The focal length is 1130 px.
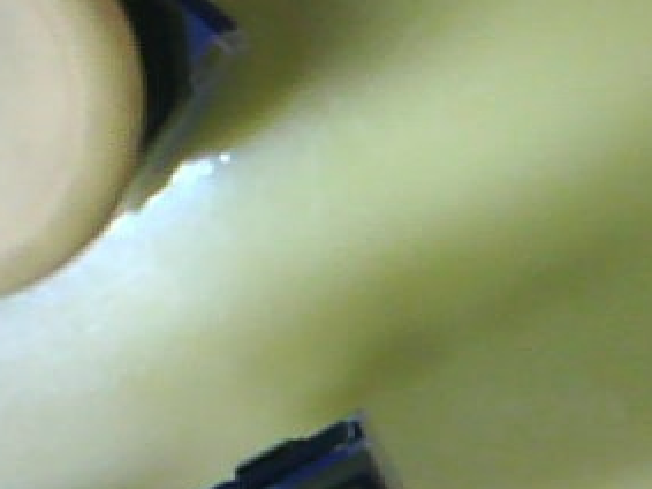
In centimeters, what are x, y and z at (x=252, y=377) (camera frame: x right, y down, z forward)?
(-1.2, 2.2, 18.8)

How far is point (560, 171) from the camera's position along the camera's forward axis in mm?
181

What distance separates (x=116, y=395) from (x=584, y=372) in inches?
3.07

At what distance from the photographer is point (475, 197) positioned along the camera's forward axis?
18.2 centimetres

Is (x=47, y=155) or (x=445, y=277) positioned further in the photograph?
(x=445, y=277)

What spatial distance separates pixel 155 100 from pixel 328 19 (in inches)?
1.37

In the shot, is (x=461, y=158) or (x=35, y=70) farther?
(x=461, y=158)

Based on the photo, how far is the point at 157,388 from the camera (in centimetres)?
18.9

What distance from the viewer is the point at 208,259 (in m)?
0.185

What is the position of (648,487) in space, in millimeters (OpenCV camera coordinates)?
(54, 41, 189)

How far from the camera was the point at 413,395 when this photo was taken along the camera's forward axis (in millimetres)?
188

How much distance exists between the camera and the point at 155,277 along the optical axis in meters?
0.186

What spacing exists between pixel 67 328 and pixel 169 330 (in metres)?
0.017

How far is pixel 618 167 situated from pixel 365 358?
5.0 cm

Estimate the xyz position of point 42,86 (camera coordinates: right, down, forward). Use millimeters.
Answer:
(-26, -14, 105)

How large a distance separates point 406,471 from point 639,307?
0.153 ft

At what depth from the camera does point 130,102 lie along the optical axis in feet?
0.355

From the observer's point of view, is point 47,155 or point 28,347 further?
point 28,347

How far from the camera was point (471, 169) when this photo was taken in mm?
181

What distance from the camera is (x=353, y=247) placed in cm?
18.4

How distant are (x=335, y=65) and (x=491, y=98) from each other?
25 millimetres
